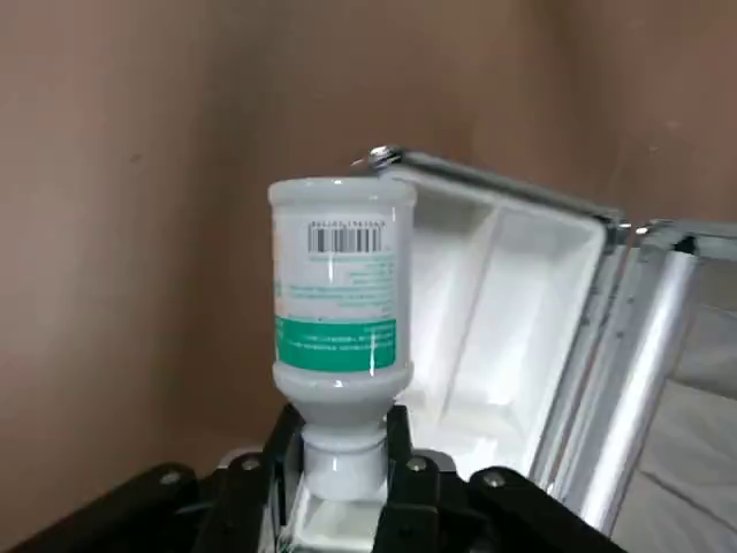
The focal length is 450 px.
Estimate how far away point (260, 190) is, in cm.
33.8
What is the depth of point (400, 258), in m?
0.131
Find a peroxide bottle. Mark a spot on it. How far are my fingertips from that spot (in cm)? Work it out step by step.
Where the fingertips would meet: at (346, 427), depth ≈ 15.6 cm
Peroxide bottle: at (341, 229), depth ≈ 12.3 cm
Ahead = object depth - fingertip depth = 12.3 - 15.6 = -3.3 cm
Right of the fingertips ≈ 0.0 cm
Down from the fingertips ≈ -6.5 cm
Straight-line distance = sqrt(ahead^2 + right^2 + down^2) = sqrt((-3.3)^2 + 0.0^2 + (-6.5)^2) = 7.3 cm
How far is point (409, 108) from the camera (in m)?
0.344
